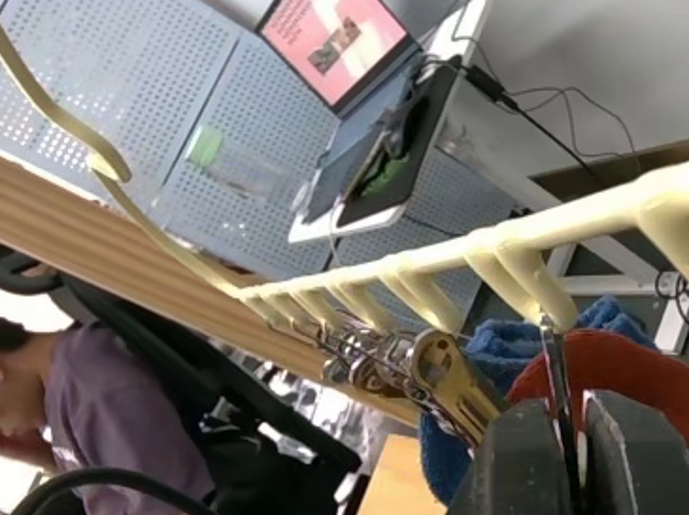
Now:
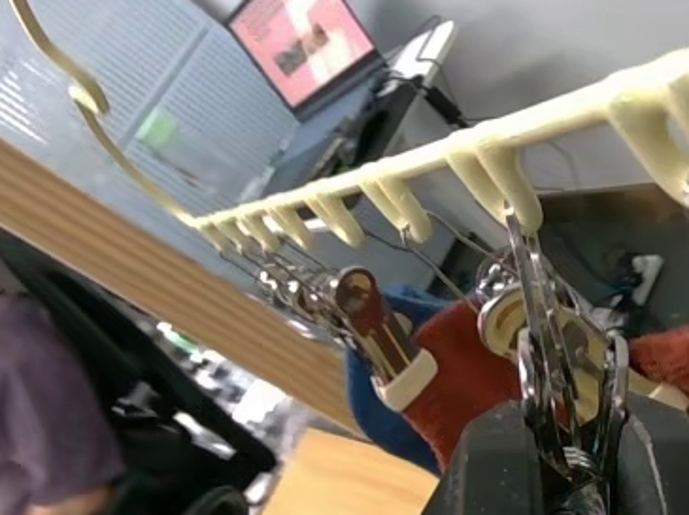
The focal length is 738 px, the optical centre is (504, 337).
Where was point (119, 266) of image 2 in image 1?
[185, 294]
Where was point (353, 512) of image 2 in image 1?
out of view
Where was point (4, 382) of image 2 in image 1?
[92, 411]
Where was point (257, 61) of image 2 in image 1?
[292, 64]
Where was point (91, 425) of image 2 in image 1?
[177, 445]
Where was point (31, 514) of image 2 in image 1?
out of view
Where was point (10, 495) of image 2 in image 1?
out of view
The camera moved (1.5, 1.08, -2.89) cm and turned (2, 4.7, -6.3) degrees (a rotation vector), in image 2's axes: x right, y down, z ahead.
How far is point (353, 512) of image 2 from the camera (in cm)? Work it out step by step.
Match in image 1: out of view, so can't triangulate
Estimated depth ≈ 57.1 cm
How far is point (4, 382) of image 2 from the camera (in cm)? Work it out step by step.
Match in image 1: (92, 411)
Lens distortion: too large to triangulate
Estimated depth ≈ 108.5 cm
